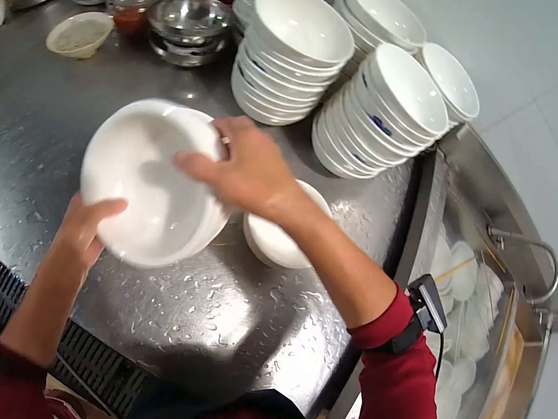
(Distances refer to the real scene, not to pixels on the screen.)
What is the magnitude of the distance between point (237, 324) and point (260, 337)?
4.9 centimetres

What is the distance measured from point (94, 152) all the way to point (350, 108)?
1.267 ft

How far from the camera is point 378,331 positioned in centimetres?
27.3

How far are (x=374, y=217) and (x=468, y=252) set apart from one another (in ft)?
1.213

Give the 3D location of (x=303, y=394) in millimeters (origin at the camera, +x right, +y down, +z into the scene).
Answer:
(62, 337, 470)

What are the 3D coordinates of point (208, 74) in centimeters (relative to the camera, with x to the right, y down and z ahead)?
(-13.8, -30.3, 58.8)

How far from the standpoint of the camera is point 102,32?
0.486 m

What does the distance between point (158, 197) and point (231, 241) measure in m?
0.200

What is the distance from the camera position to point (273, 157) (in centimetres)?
27.0

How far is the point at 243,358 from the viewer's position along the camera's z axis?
1.513 ft

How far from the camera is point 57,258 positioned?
24.4cm

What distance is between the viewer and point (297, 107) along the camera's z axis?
0.527m

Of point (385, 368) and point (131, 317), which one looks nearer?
point (385, 368)

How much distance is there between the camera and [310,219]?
0.255 metres

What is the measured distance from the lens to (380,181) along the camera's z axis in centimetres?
68.7

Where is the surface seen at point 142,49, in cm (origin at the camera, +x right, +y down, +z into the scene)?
(-31.3, -42.1, 60.6)

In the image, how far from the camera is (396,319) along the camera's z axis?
276mm

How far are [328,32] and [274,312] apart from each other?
1.665ft

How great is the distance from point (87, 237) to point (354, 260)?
0.285 m
